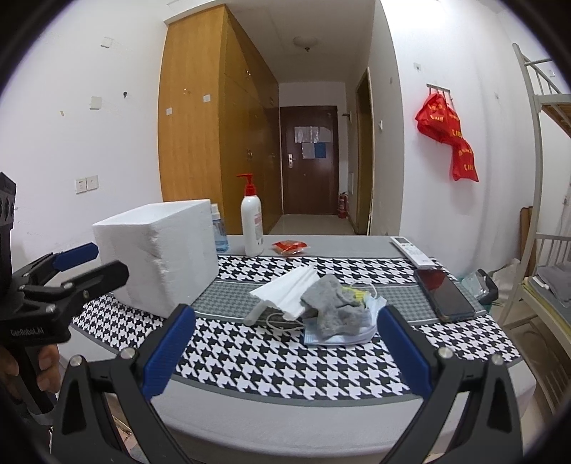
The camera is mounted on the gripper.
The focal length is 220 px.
1. As seen in the photo, which lies farther from the camera: point (x=398, y=258) or point (x=384, y=132)?
point (x=384, y=132)
2. Tell me how far it is between point (x=346, y=293) and point (x=384, y=132). Give it in centimetres.
171.8
3. How far is point (x=154, y=299) to point (x=237, y=314), in centimetres?
13.9
4. How far into the scene is point (x=455, y=242), counting from the camera, in centimetres?
128.1
5. Tell me if point (x=154, y=299) is beyond 16 cm from the camera.
yep
6. What distance separates point (x=127, y=260) from the camera, in centimetres?
27.7
7. How far does the camera sit from point (x=346, y=293), in centimetres?
28.9
